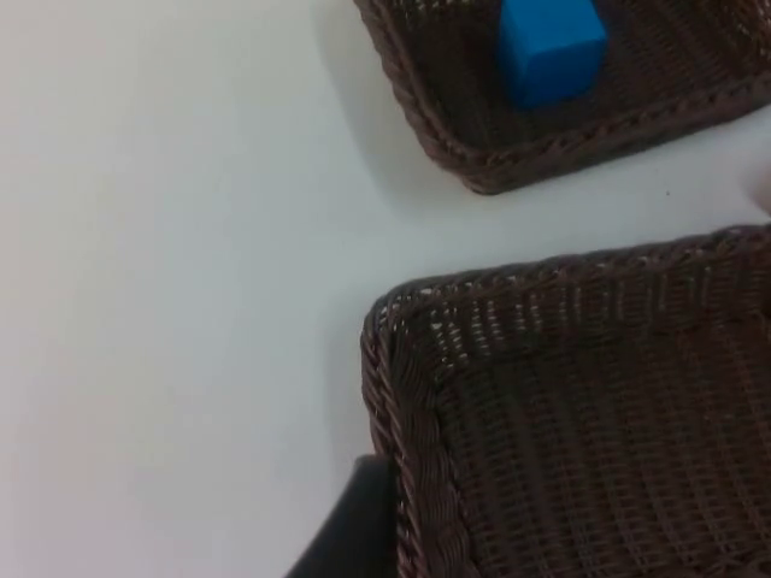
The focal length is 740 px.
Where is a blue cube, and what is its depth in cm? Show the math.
Pixel: (552, 41)
Opposite edges: (498, 54), (604, 54)
Apparent size = 604 - 498 = 106 px
Physical size: about 6.7 cm
Distance = focal length * physical size / apparent size = 740 * 6.7 / 106 = 46.8 cm
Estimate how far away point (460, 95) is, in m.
0.489
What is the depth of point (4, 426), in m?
0.413
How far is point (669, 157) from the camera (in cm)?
48.4
